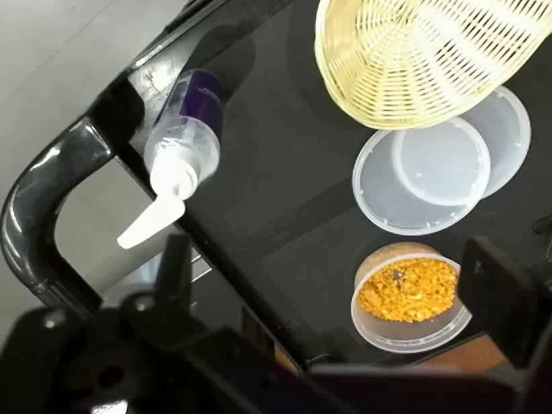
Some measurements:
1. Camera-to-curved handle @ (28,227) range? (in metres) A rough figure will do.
0.37 meters
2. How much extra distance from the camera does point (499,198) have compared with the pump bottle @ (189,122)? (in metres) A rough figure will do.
0.20 meters
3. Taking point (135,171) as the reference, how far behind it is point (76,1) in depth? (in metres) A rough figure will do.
0.66 meters
